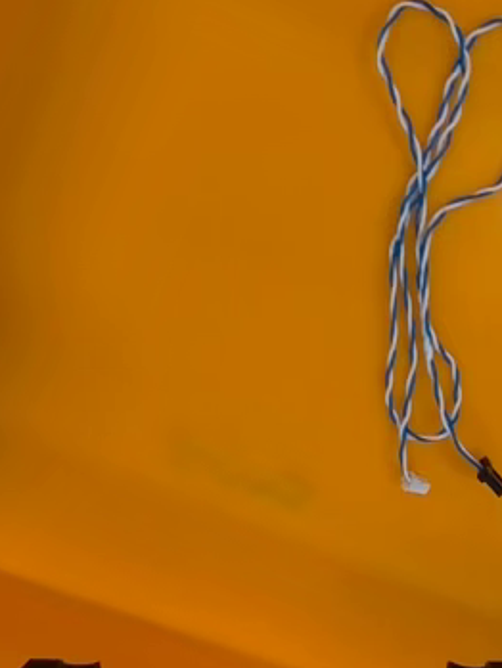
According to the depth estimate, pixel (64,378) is 23.2 cm from the camera.
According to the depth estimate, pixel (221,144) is 21.3 cm from the camera.
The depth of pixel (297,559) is 25.3 cm.
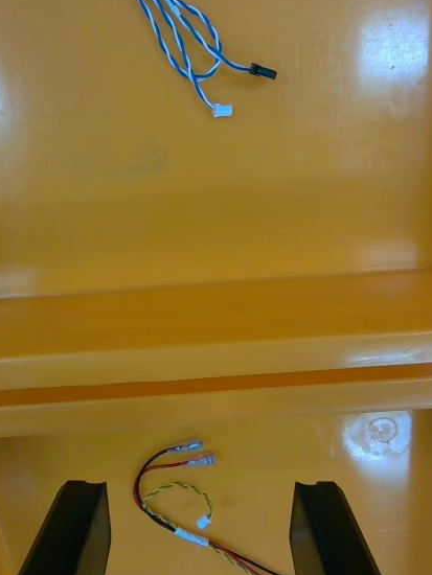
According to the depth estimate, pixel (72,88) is 19.0 cm from the camera.
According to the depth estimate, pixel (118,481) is 26.1 cm from the camera.
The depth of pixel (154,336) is 17.3 cm.
